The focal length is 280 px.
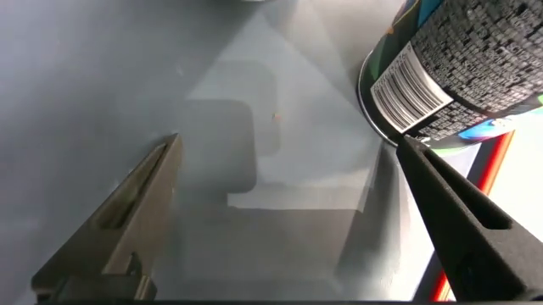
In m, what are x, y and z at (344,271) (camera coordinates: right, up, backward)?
(0.031, -0.046, -0.114)

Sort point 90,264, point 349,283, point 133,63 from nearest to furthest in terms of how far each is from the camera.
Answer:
point 90,264
point 349,283
point 133,63

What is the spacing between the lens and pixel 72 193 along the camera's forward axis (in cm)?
12.0

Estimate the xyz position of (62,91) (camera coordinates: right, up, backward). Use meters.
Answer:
(-0.098, 0.033, -0.133)

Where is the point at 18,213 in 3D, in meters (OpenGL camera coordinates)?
(-0.105, -0.023, -0.118)

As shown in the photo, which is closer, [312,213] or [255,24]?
[312,213]

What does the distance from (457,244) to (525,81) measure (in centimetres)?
5.0

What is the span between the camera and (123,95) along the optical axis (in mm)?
133

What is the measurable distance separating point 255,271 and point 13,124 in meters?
0.128

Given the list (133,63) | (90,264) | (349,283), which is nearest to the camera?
(90,264)

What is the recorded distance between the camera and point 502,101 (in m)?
0.086

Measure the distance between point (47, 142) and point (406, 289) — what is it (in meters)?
0.170

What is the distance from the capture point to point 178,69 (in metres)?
0.138

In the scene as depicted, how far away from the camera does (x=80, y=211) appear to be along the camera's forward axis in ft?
0.388

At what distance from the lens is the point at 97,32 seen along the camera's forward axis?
14.3 cm

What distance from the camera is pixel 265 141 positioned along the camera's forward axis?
0.128 m

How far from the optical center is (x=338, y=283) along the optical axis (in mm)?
113

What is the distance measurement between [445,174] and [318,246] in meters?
0.056

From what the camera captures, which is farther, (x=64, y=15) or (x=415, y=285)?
(x=64, y=15)

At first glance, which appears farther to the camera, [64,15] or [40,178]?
[64,15]

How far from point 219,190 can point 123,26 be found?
0.101 metres

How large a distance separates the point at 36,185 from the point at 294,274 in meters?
0.117

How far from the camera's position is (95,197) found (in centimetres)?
12.0
